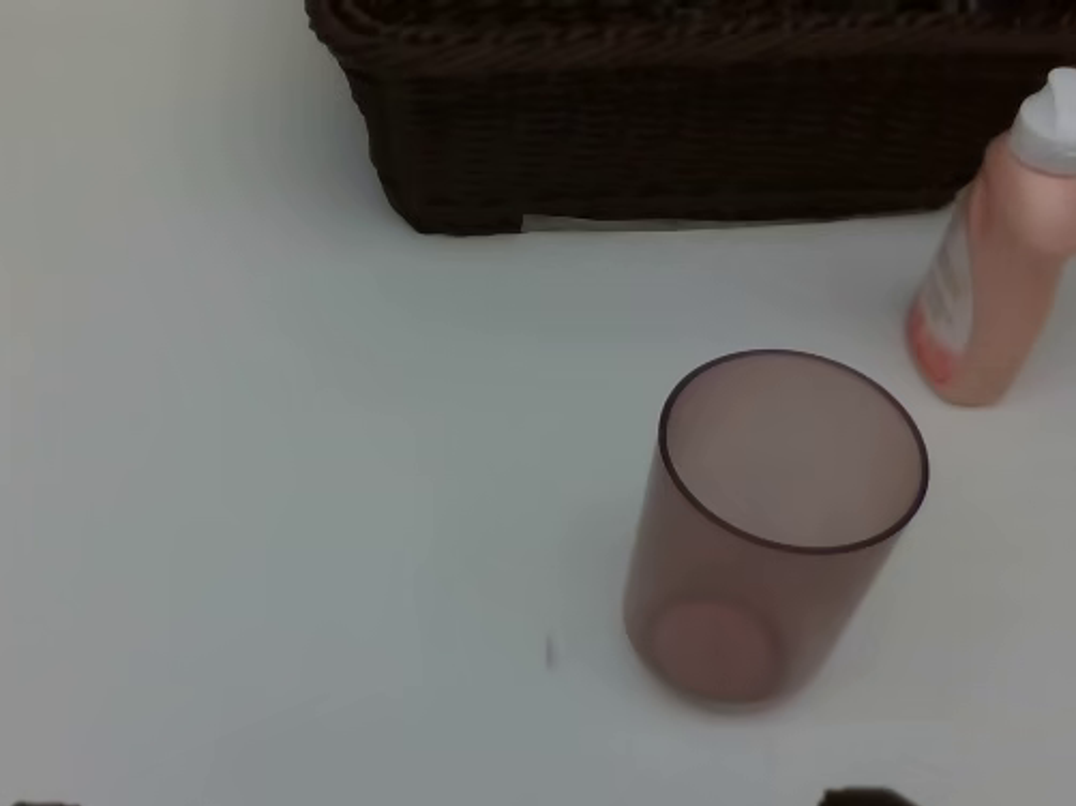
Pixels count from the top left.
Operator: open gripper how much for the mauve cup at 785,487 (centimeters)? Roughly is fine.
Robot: 6 cm
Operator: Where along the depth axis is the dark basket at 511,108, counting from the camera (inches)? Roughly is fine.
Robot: 18 in
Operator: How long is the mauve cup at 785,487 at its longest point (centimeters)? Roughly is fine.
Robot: 11 cm
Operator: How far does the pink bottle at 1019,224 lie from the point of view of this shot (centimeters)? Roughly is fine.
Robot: 42 cm
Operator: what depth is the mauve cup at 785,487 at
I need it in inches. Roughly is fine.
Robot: 15 in
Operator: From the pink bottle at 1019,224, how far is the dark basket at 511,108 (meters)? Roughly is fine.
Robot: 0.17 m
